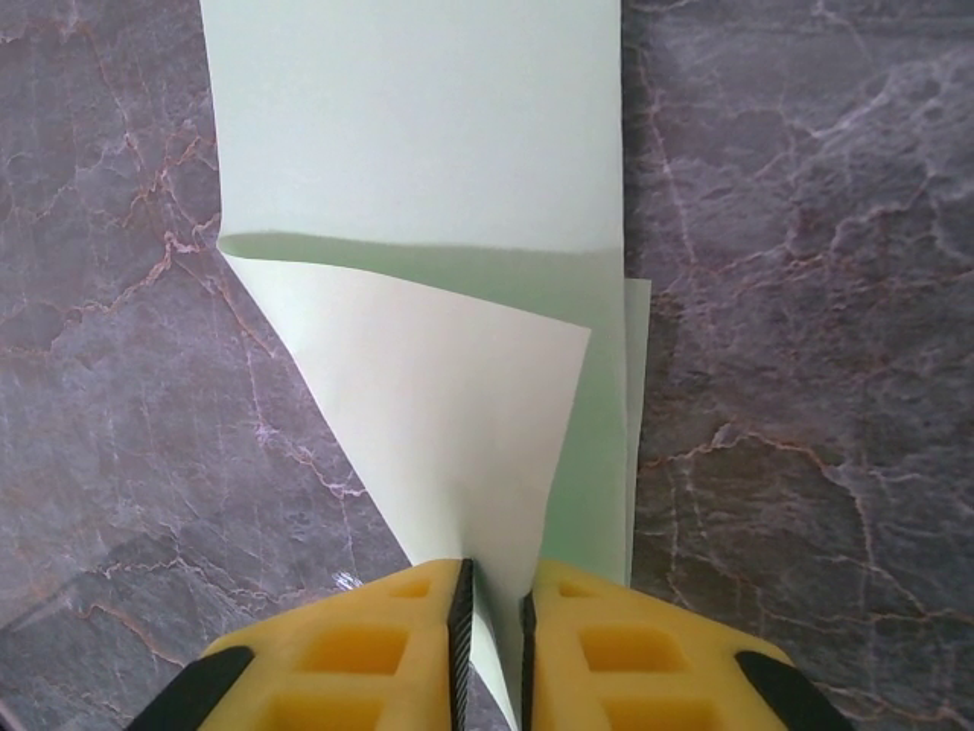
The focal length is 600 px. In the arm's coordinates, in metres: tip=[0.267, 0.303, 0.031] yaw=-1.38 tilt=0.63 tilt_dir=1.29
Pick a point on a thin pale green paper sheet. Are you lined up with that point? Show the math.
Thin pale green paper sheet: at (451, 125)
Where the gripper would land if lowered vertically: (497, 583)
Error right in the image ≈ -0.016 m
Error up in the image ≈ 0.072 m
Image right, in the arm's axes = (cos(yaw), sin(yaw)) = (cos(-1.38), sin(-1.38)) = (0.190, -0.982)
Image up, in the arm's axes = (-sin(yaw), cos(yaw)) = (0.982, 0.190)
Move = error right · image right + error up · image up = -0.016 · (0.190, -0.982) + 0.072 · (0.982, 0.190) = (0.068, 0.029) m
Goal = tip + move = (0.267, 0.303) + (0.068, 0.029) = (0.335, 0.332) m
Length of the move = √(0.068² + 0.029²) = 0.074 m
Lined up (within 0.02 m)? 0.074 ≥ 0.02, so no
